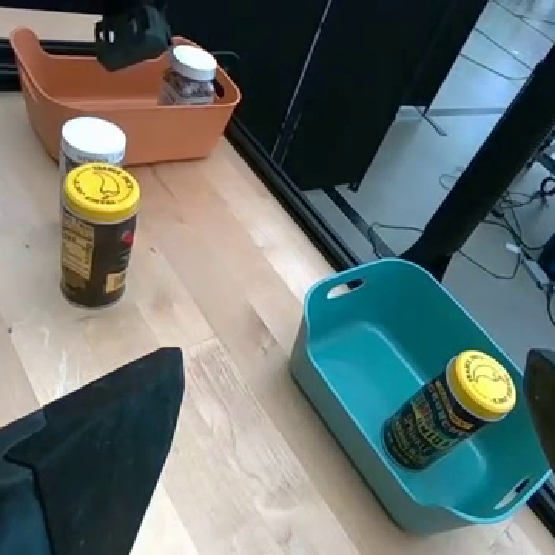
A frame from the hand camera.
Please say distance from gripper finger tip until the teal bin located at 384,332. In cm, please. 37.4 centimetres
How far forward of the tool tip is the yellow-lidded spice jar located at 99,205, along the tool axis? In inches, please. 8.9 inches
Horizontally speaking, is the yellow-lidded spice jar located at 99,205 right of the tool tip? no
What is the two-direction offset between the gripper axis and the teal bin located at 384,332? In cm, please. 6.2 centimetres right / 15.8 centimetres down
